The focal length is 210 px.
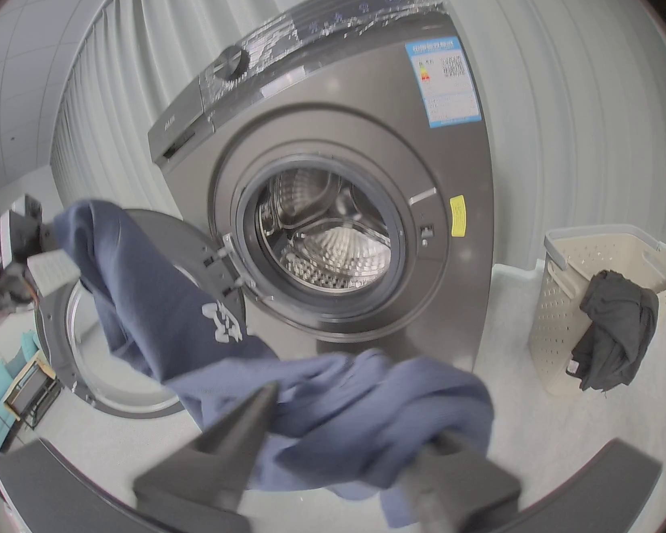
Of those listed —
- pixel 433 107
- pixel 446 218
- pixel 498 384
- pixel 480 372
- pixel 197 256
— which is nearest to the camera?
pixel 433 107

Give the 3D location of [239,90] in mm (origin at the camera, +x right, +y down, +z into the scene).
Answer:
(-136, -267, 241)

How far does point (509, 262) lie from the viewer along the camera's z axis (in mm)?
784

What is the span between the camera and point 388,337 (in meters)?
0.42

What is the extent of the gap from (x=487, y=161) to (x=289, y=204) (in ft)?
1.87

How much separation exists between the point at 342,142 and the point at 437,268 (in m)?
0.23

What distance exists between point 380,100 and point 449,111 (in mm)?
85

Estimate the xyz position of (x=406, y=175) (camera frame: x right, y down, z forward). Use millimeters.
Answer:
(99, -122, 263)

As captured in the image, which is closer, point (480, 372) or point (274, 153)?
point (274, 153)

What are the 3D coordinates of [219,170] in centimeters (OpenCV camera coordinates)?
(-20.6, -18.0, 33.5)

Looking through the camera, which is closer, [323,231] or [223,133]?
[223,133]

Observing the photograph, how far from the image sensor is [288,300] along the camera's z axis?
46.1 cm

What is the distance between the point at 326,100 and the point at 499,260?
97.5 centimetres

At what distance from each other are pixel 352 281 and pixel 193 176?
44.7 cm

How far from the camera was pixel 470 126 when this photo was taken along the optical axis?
0.20 meters

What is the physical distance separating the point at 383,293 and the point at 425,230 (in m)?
0.13

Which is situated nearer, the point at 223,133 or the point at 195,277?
the point at 223,133

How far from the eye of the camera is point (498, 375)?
451mm

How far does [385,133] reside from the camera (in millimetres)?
240

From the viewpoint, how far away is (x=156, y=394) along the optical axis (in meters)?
0.31

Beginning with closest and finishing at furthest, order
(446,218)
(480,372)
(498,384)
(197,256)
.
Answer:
(446,218) → (197,256) → (498,384) → (480,372)

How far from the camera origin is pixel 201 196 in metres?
0.38

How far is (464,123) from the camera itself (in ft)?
0.66
